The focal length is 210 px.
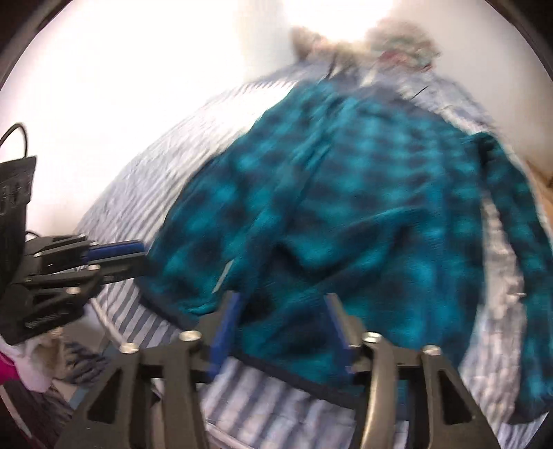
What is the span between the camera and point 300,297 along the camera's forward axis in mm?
176

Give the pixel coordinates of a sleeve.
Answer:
[518,221]

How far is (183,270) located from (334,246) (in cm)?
16.0

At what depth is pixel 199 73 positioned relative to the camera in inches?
19.44

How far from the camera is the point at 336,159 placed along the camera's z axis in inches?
10.77

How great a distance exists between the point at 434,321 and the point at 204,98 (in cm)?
78.2

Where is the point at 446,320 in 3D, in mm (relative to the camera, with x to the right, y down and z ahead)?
(145, 69, 129)

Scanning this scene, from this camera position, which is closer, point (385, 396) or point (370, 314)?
point (385, 396)

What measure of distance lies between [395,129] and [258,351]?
40.4cm

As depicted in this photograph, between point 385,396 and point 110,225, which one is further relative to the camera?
point 110,225

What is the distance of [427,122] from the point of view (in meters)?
0.308

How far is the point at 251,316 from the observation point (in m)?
0.186

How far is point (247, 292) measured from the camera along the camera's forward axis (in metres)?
0.190

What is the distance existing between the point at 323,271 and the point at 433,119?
1.448ft

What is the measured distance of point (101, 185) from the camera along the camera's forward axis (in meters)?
0.378

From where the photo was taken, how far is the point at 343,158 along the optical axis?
0.894ft

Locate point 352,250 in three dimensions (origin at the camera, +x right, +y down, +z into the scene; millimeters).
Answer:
(69, 10, 186)

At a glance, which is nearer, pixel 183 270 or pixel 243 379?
pixel 243 379
